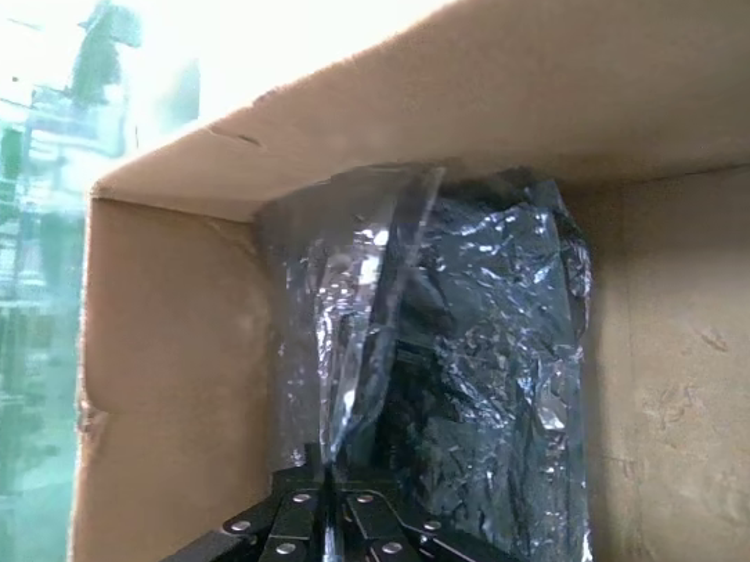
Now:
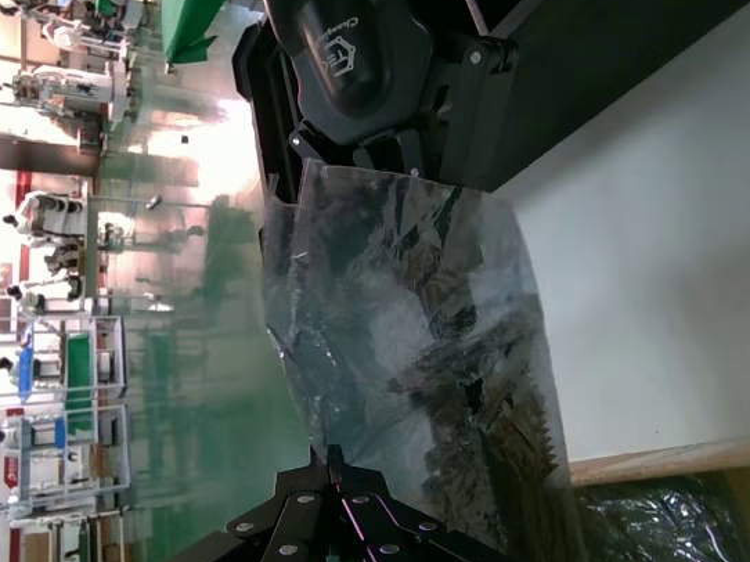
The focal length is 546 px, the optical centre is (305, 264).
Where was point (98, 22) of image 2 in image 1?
out of view
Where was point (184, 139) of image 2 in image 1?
out of view
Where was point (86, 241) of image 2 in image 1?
out of view
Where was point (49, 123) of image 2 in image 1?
out of view
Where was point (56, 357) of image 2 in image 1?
out of view
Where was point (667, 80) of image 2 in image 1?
out of view
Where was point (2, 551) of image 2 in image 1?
out of view
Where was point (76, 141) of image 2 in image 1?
out of view
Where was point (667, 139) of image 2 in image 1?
out of view
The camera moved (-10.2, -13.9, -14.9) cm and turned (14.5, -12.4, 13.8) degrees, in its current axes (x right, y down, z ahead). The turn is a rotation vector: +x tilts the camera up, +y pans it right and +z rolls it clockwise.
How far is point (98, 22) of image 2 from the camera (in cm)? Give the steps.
Match in image 1: out of view, so can't triangulate
Estimated depth ≈ 531.4 cm
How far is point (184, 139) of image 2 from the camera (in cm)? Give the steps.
Match in image 1: out of view, so can't triangulate
Estimated depth ≈ 443.6 cm
